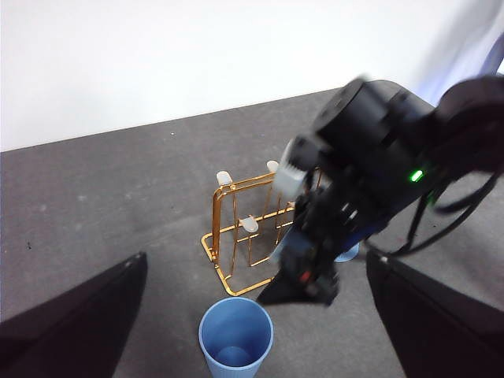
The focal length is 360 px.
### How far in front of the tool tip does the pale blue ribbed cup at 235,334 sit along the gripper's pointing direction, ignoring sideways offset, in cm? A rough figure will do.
26 centimetres

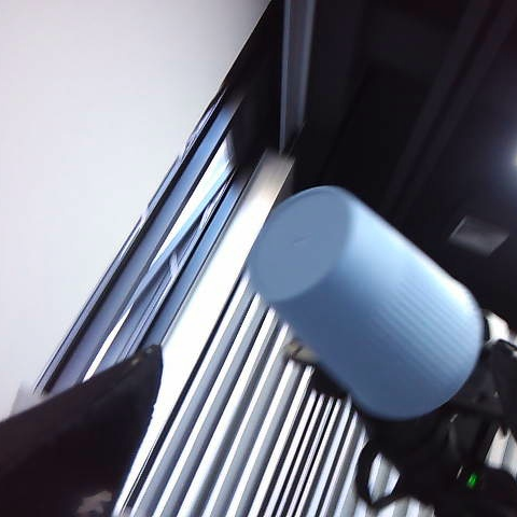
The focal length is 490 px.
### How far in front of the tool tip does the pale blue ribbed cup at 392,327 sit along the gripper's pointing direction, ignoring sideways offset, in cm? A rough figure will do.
6 centimetres

